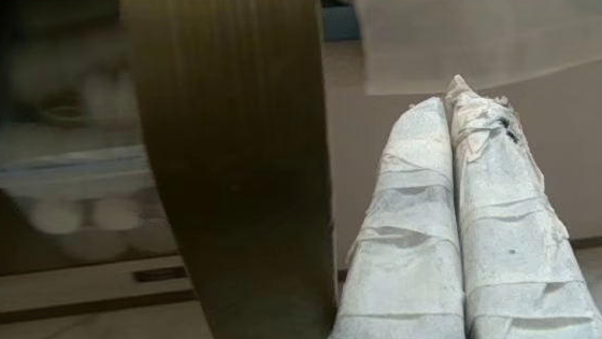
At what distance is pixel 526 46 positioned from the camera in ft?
2.150

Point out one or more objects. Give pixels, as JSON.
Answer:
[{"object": "open cabinet door", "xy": [219, 87]}]

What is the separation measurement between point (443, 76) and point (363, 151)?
0.448 feet

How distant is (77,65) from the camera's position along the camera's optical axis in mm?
900

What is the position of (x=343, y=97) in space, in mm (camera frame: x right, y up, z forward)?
(43, 71, 673)

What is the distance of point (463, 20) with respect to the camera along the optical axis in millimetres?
644

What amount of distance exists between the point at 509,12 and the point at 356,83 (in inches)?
6.41

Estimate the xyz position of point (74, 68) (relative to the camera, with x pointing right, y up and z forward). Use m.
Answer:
(-0.278, 0.127, 0.900)

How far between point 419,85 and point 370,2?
3.62 inches

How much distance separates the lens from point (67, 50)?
0.914 meters

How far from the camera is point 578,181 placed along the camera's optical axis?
32.84 inches

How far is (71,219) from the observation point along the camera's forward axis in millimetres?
878

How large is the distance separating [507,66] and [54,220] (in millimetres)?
567

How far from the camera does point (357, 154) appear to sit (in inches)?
29.26

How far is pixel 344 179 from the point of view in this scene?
77.2 cm
